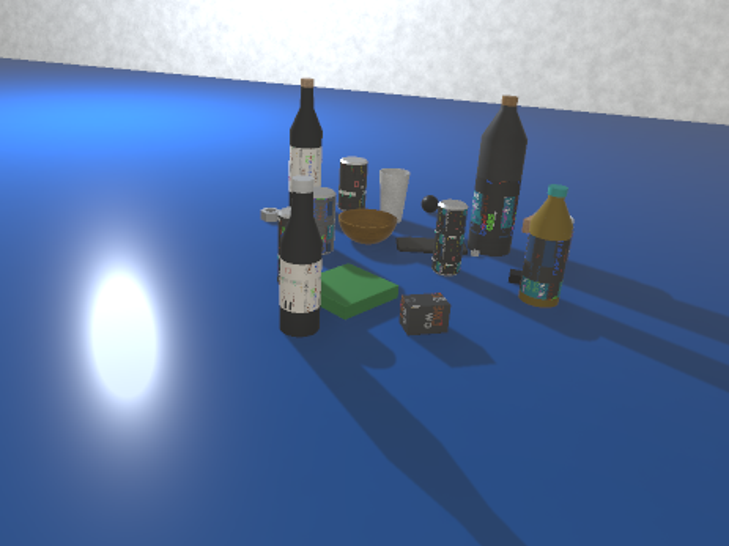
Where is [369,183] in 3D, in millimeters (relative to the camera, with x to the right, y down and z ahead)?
(13, -253, 1672)

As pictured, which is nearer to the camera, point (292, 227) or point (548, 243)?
point (292, 227)

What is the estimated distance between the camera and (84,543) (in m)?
0.532

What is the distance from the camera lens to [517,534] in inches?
22.72

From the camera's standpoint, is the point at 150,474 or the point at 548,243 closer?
the point at 150,474

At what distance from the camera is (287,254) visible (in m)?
0.831

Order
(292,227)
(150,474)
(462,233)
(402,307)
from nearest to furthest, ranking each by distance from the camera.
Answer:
(150,474)
(292,227)
(402,307)
(462,233)

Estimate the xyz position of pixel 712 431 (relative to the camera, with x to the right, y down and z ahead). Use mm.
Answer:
(414, 188, 739)

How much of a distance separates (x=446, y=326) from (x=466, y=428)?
0.734ft

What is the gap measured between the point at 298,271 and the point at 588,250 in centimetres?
71.8

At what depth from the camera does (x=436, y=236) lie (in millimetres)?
1095

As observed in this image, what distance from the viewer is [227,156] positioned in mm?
1868

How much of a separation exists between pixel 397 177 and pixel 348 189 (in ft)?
0.451

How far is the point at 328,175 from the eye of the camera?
1726mm

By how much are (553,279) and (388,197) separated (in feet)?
1.529

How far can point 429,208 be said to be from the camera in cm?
143.3

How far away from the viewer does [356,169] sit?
1376mm
